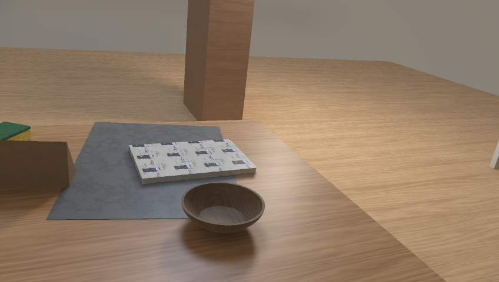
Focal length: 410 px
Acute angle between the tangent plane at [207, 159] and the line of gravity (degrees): 90°
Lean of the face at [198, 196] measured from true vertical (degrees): 39°
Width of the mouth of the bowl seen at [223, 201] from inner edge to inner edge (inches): 4.8 in
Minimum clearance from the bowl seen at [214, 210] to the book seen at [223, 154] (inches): 3.4 in
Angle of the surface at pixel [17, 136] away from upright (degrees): 2°
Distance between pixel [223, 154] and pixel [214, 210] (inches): 8.5 in
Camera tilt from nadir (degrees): 69°
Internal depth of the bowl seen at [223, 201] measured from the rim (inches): 1.2 in
